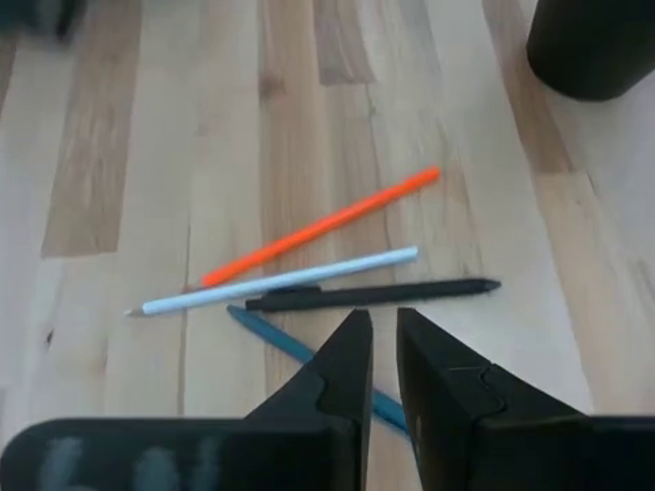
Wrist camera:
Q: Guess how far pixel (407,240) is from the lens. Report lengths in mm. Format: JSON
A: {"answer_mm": 271}
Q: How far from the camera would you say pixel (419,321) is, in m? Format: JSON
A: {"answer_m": 0.096}
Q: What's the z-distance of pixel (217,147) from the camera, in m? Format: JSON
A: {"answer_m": 0.298}
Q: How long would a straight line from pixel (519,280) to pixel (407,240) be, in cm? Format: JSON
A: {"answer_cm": 7.0}
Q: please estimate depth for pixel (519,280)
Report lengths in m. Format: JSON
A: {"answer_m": 0.260}
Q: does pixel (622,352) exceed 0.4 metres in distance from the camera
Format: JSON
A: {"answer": false}
